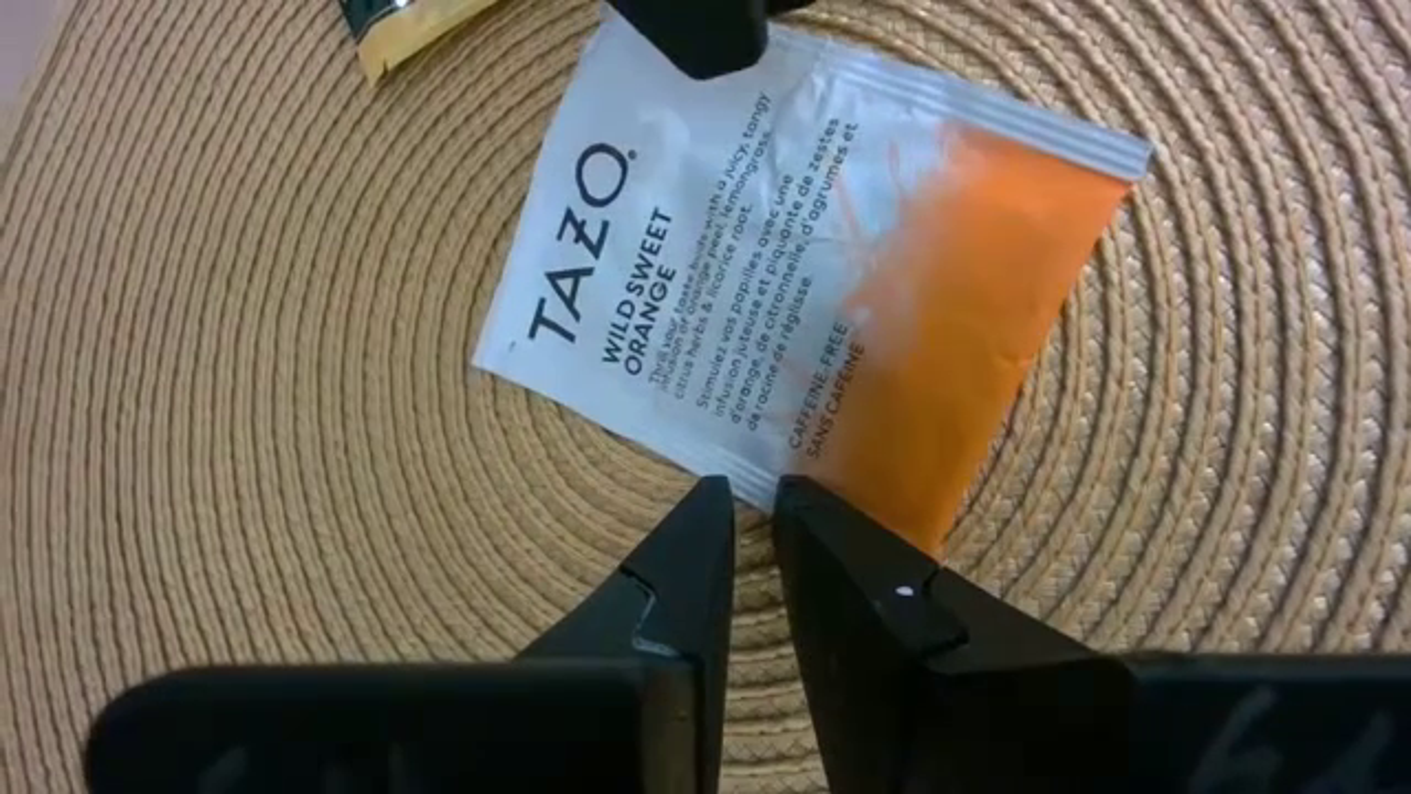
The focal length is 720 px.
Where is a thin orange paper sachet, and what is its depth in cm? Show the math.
Pixel: (953, 307)
Edges: (862, 280), (1028, 367)
Size in pixels = sqrt((1028 - 862)^2 + (367 - 280)^2) = 187 px
Real size ≈ 2.4 cm
Depth = focal length * real size / size in pixels = 720 * 2.4 / 187 = 9.2 cm
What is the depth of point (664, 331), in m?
0.105
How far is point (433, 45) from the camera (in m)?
0.127
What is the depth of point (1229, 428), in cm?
8.5
